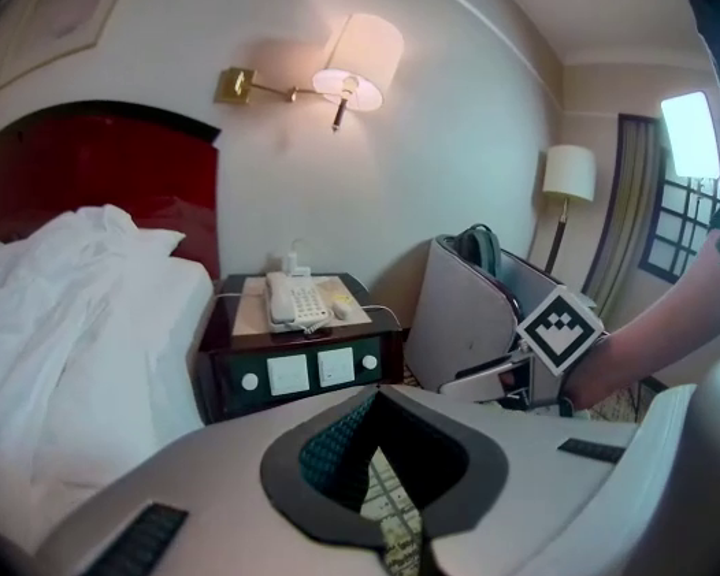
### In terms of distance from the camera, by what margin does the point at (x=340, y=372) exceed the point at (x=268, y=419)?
~42.2 centimeters.

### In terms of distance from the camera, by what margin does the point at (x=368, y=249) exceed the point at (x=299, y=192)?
~22.0 centimeters.

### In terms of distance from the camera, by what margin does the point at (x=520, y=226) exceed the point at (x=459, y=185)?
~39.7 centimeters.

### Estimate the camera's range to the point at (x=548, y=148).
~117.2 centimeters.

